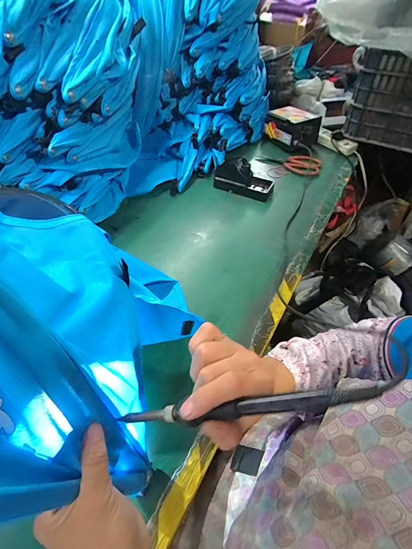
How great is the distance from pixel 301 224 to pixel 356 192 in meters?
0.280

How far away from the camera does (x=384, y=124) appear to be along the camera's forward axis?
2.213 feet

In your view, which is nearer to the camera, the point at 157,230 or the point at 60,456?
the point at 60,456

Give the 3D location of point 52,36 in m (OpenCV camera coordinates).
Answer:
(-0.246, -0.381, 0.450)

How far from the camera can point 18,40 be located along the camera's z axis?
420 mm

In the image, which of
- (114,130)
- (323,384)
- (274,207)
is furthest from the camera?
(274,207)

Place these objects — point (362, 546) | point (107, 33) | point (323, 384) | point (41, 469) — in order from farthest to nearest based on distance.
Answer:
point (107, 33)
point (323, 384)
point (41, 469)
point (362, 546)

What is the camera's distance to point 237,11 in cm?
68.7

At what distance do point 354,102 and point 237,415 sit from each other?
80.4 cm

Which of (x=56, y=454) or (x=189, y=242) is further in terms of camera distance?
(x=189, y=242)

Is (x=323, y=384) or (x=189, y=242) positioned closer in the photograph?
(x=323, y=384)

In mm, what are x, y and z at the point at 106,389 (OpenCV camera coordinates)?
(-99, 114, 279)

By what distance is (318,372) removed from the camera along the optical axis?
32.6cm

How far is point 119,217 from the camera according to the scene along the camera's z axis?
0.676m

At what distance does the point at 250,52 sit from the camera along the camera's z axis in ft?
2.542

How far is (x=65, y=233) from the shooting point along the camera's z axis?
1.184 feet

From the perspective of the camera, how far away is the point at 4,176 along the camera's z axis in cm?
46.8

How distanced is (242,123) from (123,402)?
78.7cm

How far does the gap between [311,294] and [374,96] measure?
0.616m

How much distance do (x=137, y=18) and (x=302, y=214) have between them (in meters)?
0.556

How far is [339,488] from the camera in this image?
196mm

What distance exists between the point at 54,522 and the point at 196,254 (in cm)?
46.5

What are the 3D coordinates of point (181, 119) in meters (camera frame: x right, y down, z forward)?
(-0.067, -0.426, 0.774)
